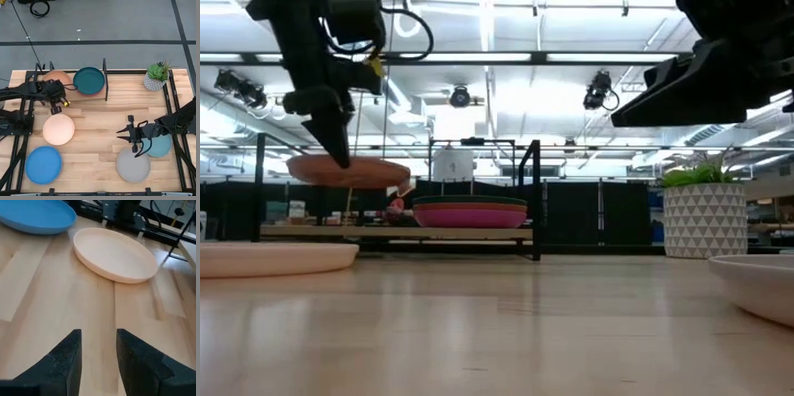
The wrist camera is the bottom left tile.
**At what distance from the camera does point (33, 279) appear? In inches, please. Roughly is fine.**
12

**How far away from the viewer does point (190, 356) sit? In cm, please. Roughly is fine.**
30

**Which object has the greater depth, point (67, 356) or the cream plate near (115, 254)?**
cream plate near (115, 254)

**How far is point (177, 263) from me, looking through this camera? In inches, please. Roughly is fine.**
21

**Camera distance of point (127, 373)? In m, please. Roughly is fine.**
0.09

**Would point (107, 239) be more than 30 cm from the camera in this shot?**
yes

